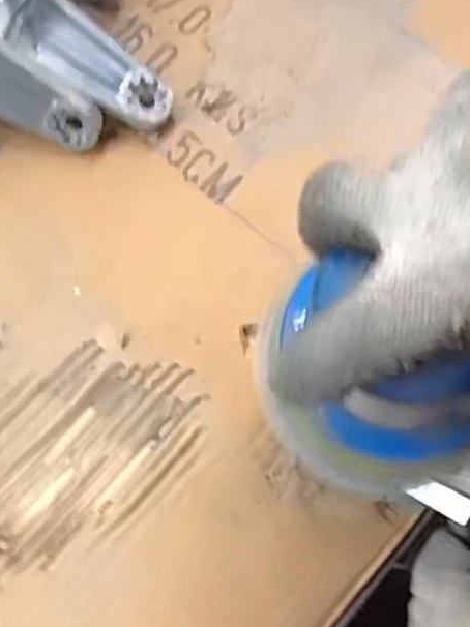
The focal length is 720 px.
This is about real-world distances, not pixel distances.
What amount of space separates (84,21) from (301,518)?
254mm

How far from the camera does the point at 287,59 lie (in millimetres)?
388

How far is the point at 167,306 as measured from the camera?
0.35 meters

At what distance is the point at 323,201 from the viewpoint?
0.790 feet

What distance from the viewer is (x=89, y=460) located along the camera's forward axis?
324 millimetres

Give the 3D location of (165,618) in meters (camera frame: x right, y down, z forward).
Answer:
(-0.030, 0.131, 0.296)

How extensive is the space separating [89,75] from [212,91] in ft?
0.20

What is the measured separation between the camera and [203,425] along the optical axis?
12.80 inches

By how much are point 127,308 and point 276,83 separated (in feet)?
0.47

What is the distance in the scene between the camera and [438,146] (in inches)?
9.05

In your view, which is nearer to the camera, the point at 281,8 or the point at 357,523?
the point at 357,523

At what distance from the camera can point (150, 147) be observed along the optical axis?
37.8 cm

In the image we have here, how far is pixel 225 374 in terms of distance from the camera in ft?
1.09

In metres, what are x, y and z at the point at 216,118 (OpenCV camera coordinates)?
(-0.008, -0.097, 0.379)

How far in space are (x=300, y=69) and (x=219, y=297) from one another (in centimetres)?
13.1

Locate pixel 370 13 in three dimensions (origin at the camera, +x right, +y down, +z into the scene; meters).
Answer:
(0.073, -0.157, 0.398)

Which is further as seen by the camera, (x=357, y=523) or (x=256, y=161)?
(x=256, y=161)

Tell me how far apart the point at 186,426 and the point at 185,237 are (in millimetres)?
95

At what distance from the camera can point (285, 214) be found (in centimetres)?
35.8

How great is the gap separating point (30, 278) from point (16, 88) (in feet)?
0.29
